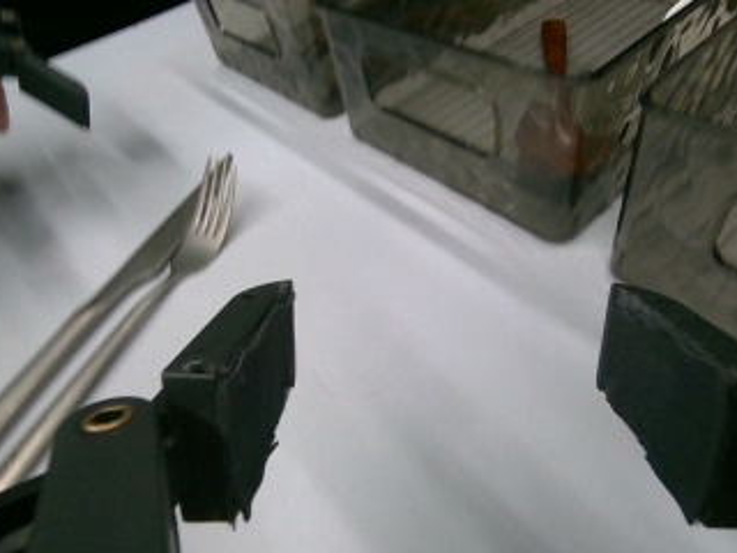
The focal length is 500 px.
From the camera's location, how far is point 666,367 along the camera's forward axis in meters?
0.077

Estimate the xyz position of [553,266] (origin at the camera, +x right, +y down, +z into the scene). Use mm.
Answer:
(77, -4, 204)

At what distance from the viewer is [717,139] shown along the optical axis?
0.426ft

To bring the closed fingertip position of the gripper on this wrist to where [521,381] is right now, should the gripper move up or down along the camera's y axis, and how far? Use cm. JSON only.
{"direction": "down", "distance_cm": 3.0}

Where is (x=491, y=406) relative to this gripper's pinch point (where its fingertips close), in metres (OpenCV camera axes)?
(0.027, 0.038, 0.058)

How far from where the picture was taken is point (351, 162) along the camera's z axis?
0.923ft

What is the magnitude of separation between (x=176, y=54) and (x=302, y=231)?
0.284 m

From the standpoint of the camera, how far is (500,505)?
14.8 cm

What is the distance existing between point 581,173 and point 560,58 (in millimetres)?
157

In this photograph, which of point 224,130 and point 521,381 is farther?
point 224,130

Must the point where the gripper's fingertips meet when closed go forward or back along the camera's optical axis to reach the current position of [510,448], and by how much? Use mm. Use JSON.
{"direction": "forward", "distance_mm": 47}

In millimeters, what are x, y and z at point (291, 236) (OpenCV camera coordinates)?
(-38, -20, 250)

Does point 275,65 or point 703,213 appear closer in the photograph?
point 703,213

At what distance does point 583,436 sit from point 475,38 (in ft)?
0.901

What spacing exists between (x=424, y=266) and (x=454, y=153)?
0.177ft

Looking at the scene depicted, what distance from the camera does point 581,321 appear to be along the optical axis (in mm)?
184

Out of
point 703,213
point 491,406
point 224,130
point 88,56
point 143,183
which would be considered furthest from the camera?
point 88,56

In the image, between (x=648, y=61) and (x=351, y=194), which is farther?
(x=351, y=194)

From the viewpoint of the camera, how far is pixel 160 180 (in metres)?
0.308

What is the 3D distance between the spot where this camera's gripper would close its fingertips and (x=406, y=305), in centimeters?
9.5

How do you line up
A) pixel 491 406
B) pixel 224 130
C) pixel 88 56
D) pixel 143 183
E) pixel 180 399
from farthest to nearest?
pixel 88 56
pixel 224 130
pixel 143 183
pixel 491 406
pixel 180 399

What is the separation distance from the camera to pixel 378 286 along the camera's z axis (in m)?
0.216

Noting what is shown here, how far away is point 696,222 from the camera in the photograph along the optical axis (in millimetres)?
149

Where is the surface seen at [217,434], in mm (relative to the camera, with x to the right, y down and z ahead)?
(-19, 20, 66)

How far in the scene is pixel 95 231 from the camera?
0.286 meters

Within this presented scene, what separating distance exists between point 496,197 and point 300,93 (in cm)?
16.2

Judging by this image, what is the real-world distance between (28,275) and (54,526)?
0.881 feet
